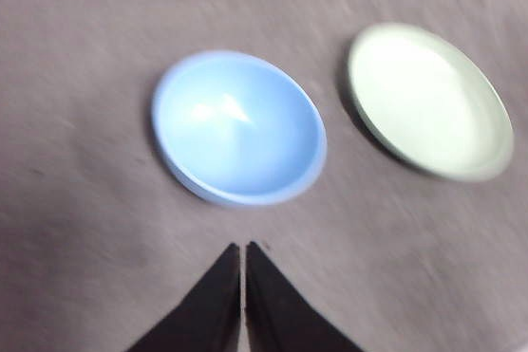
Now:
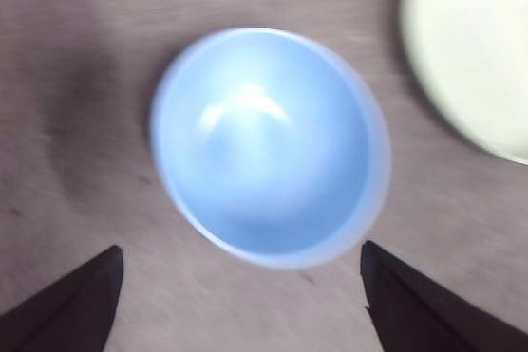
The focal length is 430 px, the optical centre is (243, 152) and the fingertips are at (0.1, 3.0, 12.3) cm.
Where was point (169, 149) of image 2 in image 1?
[163, 125]
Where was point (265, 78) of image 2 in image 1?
[241, 94]
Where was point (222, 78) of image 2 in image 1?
[210, 88]
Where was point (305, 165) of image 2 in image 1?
[267, 158]
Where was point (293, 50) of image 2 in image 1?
[266, 75]
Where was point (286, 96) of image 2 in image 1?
[255, 111]
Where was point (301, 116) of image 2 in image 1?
[265, 124]
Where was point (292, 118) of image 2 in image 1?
[257, 126]
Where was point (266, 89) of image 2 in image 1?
[241, 103]
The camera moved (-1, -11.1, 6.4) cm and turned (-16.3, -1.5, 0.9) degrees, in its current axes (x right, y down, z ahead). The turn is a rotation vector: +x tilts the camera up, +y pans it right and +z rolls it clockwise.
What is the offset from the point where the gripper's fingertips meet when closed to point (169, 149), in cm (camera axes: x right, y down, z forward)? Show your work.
Same point in image 1: (163, 125)
Lens distortion: small
Without the rotation = (163, 125) rotated by (16.3, 1.5, -0.9) degrees = (169, -2)
Shift in y = -2 - 149 = -151 px
Pixels from centre = -2 - 152 = -154 px
Depth = (focal length · move down - pixels from centre · move ahead) / shift = (430 · (-11.1) - (-154) · 6.4) / (-151) = (-4773 - (-985.6)) / (-151) = -3787.4 / (-151) = 25.1 cm
Right of the camera = (x - centre x) · depth / focal length = (169 - 243) · 25.1 / 430 = -4.3 cm
Down from the camera = (y - centre y) · depth / focal length = (149 - 152) · 25.1 / 430 = -0.2 cm
From the fingertips = (right, down, depth) - fingertips = (-4.3, -0.2, 25.1) - (0.1, 3.0, 12.3) = (-4.4, -3.2, 12.8) cm
Between the fingers? no
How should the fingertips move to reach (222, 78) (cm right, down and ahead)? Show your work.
Same point in image 1: (210, 88)
Lens distortion: small
Without the rotation = (210, 88) rotated by (16.3, 1.5, -0.9) degrees = (217, -46)
Shift in y = -46 - 78 = -124 px
Pixels from centre = -46 - 152 = -198 px
Depth = (focal length · move down - pixels from centre · move ahead) / shift = (430 · (-11.1) - (-198) · 6.4) / (-124) = (-4773 - (-1267.2)) / (-124) = -3505.8 / (-124) = 28.3 cm
Right of the camera = (x - centre x) · depth / focal length = (222 - 243) · 28.3 / 430 = -1.4 cm
Down from the camera = (y - centre y) · depth / focal length = (78 - 152) · 28.3 / 430 = -4.9 cm
From the fingertips = (right, down, depth) - fingertips = (-1.4, -4.9, 28.3) - (0.1, 3.0, 12.3) = (-1.5, -7.9, 16.0) cm
Between the fingers? no
